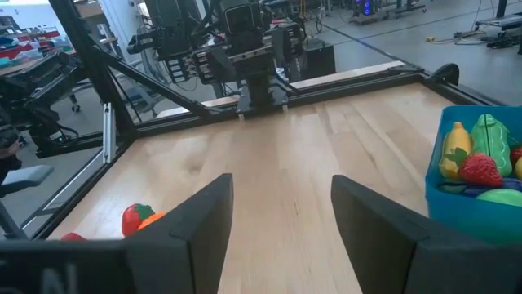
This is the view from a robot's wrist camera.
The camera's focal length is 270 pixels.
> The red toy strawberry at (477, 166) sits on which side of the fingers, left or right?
right
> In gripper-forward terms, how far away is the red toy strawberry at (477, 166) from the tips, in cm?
14.7 centimetres
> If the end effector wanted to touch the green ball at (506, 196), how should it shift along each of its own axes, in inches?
8.3 inches to the right, 2.7 inches down and 4.2 inches forward
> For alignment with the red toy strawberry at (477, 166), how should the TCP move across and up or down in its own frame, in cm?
21.1 centimetres to the right and 5.7 centimetres down
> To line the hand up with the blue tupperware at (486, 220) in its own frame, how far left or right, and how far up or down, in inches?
7.2 inches to the right and 3.2 inches down
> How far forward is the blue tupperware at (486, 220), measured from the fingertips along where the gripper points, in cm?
9.1 centimetres
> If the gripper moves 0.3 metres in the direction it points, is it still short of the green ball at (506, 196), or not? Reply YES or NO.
NO
